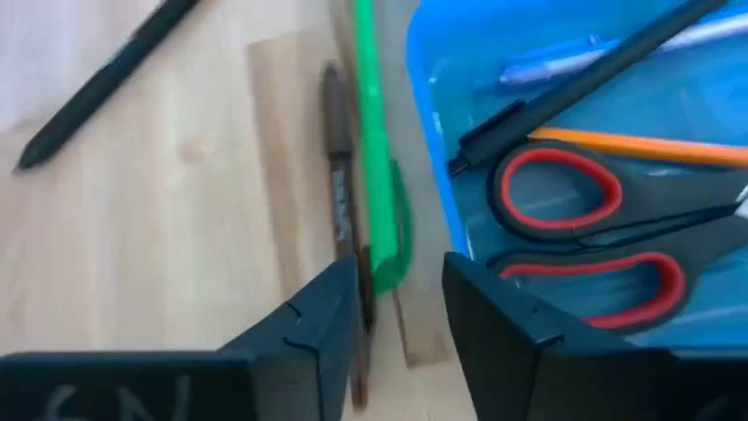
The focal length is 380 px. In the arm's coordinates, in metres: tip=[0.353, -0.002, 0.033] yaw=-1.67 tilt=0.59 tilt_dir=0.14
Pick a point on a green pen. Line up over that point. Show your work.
Green pen: pixel (376, 164)
Where the gripper would land: (416, 280)
Offset right in the picture ≈ -0.015 m
Offset up in the picture ≈ 0.046 m
Picture right, in the arm's axes = (cos(yaw), sin(yaw)) = (cos(-1.67), sin(-1.67)) = (-0.099, -0.995)
Picture up, in the arm's axes = (-sin(yaw), cos(yaw)) = (0.995, -0.099)
Move = offset right × picture right + offset up × picture up = -0.015 × (-0.099, -0.995) + 0.046 × (0.995, -0.099) = (0.047, 0.010) m
New position = tip + move = (0.353, -0.002) + (0.047, 0.010) = (0.400, 0.008) m
Length of the move = √(0.047² + 0.010²) = 0.048 m
Already lined up (within 0.02 m)? 0.048 ≥ 0.02, so no
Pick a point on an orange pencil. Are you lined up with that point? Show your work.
Orange pencil: pixel (649, 145)
Where the gripper would land: (416, 280)
Offset right in the picture ≈ 0.087 m
Offset up in the picture ≈ 0.049 m
Picture right, in the arm's axes = (cos(yaw), sin(yaw)) = (cos(-1.67), sin(-1.67)) = (-0.099, -0.995)
Picture up, in the arm's axes = (-sin(yaw), cos(yaw)) = (0.995, -0.099)
Move = offset right × picture right + offset up × picture up = 0.087 × (-0.099, -0.995) + 0.049 × (0.995, -0.099) = (0.040, -0.091) m
New position = tip + move = (0.353, -0.002) + (0.040, -0.091) = (0.393, -0.093) m
Length of the move = √(0.040² + (-0.091)²) = 0.099 m
Lined up (within 0.02 m)? 0.099 ≥ 0.02, so no
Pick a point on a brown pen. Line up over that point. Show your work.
Brown pen: pixel (343, 200)
Where the gripper would land: (416, 280)
Offset right in the picture ≈ -0.029 m
Offset up in the picture ≈ 0.032 m
Picture right, in the arm's axes = (cos(yaw), sin(yaw)) = (cos(-1.67), sin(-1.67)) = (-0.099, -0.995)
Picture up, in the arm's axes = (-sin(yaw), cos(yaw)) = (0.995, -0.099)
Move = offset right × picture right + offset up × picture up = -0.029 × (-0.099, -0.995) + 0.032 × (0.995, -0.099) = (0.035, 0.026) m
New position = tip + move = (0.353, -0.002) + (0.035, 0.026) = (0.388, 0.024) m
Length of the move = √(0.035² + 0.026²) = 0.044 m
Already lined up (within 0.02 m)? 0.044 ≥ 0.02, so no
